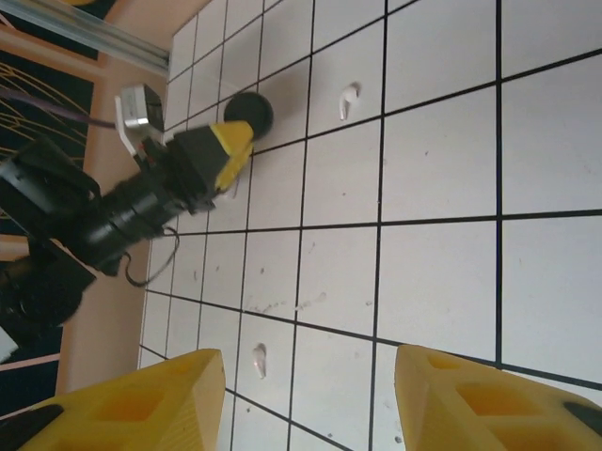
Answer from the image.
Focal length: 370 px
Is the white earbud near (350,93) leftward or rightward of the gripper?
right
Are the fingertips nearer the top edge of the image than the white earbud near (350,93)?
no
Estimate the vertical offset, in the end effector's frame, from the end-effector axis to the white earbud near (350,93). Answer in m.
up by 0.029
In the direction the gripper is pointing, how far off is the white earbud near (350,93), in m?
0.322
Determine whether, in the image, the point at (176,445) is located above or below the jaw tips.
below
